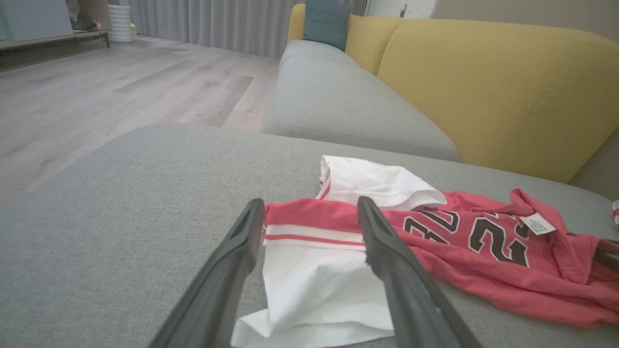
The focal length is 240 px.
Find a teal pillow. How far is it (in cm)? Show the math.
Pixel: (327, 13)
Edge pixels: (304, 20), (347, 26)
Span in the image = √((347 - 304)² + (26 - 20)²) = 43 px
Real span ≈ 42.9 cm
Depth = focal length × real span / span in the image = 240 × 42.9 / 43 = 239.4 cm
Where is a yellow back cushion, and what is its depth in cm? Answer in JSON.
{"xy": [512, 83], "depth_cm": 57.1}
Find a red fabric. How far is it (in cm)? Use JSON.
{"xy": [559, 289], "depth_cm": 20.3}
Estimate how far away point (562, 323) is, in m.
0.199
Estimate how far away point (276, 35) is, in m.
3.162
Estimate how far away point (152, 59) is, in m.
2.124
